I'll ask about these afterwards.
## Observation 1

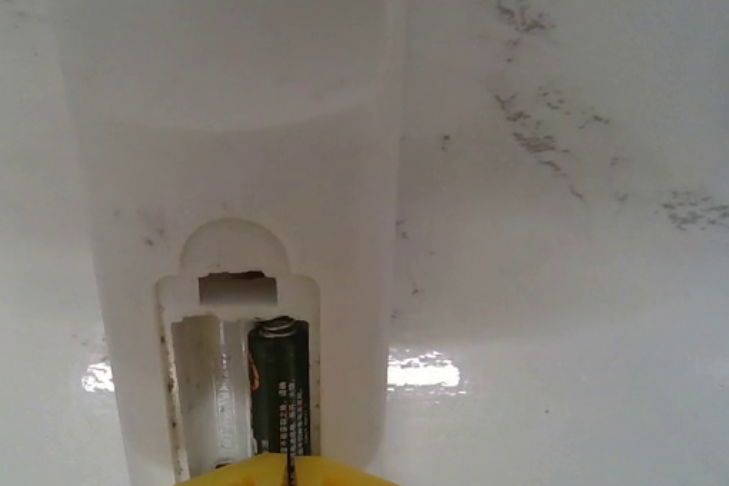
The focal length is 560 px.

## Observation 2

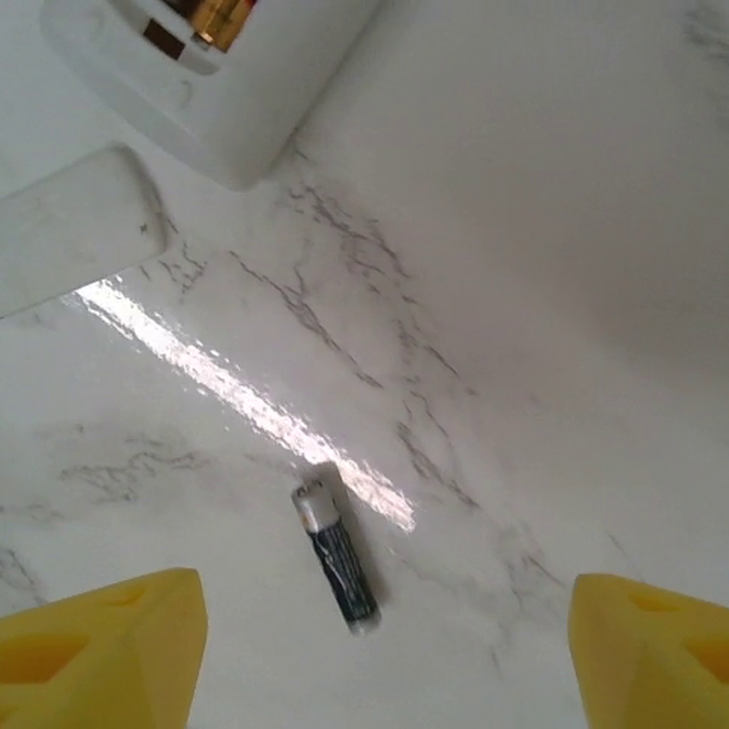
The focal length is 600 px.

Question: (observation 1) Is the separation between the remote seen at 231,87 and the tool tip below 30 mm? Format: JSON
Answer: {"value": false}

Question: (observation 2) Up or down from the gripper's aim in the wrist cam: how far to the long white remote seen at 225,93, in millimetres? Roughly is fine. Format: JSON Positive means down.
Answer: {"down_mm": -72}

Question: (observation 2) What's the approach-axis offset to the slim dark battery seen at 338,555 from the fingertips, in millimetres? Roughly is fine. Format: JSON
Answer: {"value_mm": 48}

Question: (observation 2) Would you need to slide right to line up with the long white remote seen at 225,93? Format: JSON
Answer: {"value": false}

